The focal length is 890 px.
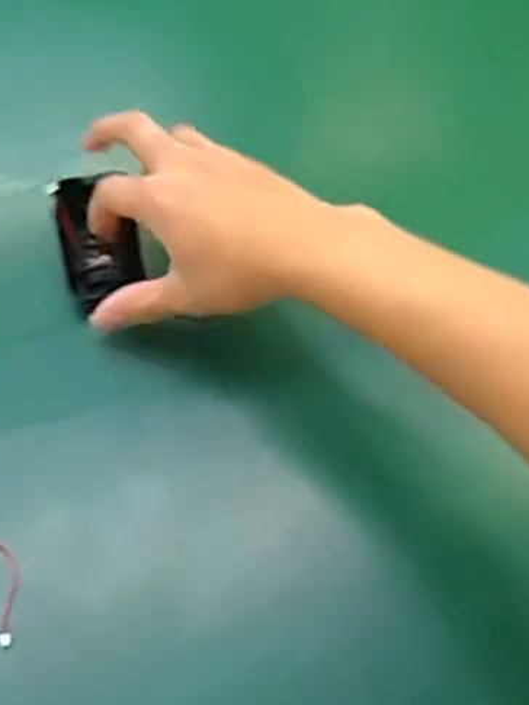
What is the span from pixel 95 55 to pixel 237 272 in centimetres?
53.0

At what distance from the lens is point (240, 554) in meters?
0.445

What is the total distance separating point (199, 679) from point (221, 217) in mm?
215

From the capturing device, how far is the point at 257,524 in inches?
17.79

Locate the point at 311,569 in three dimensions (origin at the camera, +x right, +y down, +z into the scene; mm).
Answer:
(24, 108, 453)

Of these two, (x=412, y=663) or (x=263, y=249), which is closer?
(x=263, y=249)

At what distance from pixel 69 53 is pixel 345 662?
0.638 meters

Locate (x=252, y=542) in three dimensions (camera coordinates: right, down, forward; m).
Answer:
(-0.006, 0.094, 0.448)

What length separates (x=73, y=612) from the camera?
0.420 metres

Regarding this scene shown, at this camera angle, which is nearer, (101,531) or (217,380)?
(101,531)

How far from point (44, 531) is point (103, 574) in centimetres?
3.5

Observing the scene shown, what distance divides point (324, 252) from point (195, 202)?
6.6 cm

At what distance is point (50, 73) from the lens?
0.853m

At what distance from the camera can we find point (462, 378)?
14.64 inches

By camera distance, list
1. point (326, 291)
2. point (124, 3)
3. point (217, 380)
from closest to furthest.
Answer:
point (326, 291) < point (217, 380) < point (124, 3)

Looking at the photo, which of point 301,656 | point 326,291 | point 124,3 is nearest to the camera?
point 326,291

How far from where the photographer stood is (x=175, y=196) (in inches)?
16.30

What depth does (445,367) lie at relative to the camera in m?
0.375

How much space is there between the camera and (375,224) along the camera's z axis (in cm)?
40.0

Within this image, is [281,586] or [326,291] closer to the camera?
[326,291]

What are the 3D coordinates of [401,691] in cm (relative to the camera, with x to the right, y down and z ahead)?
(6.6, 16.2, 43.5)

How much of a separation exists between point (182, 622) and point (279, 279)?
0.555 ft

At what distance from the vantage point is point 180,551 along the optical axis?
437mm
